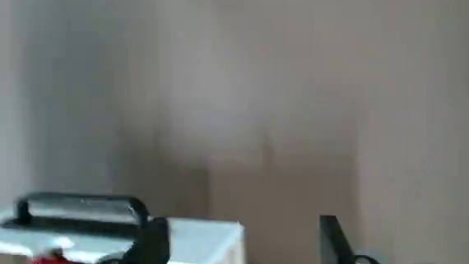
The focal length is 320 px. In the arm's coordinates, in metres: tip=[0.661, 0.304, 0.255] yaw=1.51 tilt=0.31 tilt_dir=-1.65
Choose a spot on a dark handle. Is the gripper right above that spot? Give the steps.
Dark handle: pixel (127, 202)
Spot straight below the gripper: (320, 135)
Gap right in the image: about -0.163 m
Gap up in the image: about -0.049 m
Image right, in the arm's axes = (cos(yaw), sin(yaw)) = (cos(1.51), sin(1.51)) = (0.061, 0.998)
Image up, in the arm's axes = (-sin(yaw), cos(yaw)) = (-0.998, 0.061)
Move = gap right * image right + gap up * image up = -0.163 * (0.061, 0.998) + (-0.049) * (-0.998, 0.061) = (0.039, -0.166) m
Goal = tip + move = (0.661, 0.304) + (0.039, -0.166) = (0.700, 0.138) m
Distance to move = sqrt(0.039^2 + (-0.166)^2) = 0.171 m
Lined up (within 0.02 m)? 0.171 >= 0.02, so no
